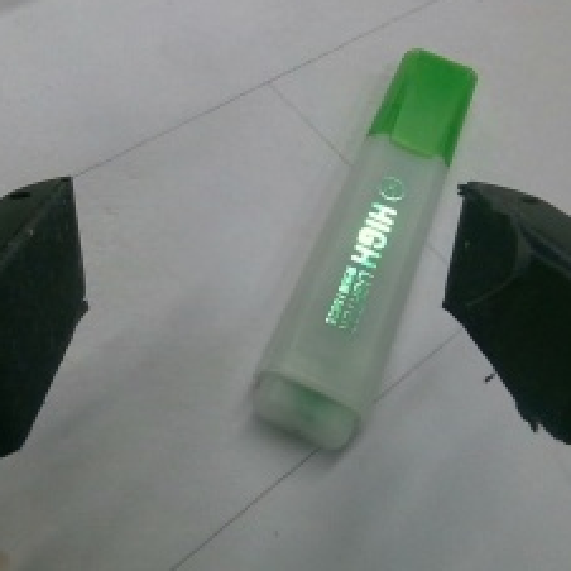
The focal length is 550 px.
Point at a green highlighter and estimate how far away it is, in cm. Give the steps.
Pixel: (365, 256)
Opposite edges: (322, 232), (418, 264)
Apparent size = √((418 - 322)² + (264 - 232)²) = 101 px
Actual size ≈ 2.5 cm
Distance = focal length · actual size / apparent size = 550 · 2.5 / 101 = 13.6 cm
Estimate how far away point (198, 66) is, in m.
0.173
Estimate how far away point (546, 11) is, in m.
0.200
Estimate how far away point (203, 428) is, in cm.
12.1
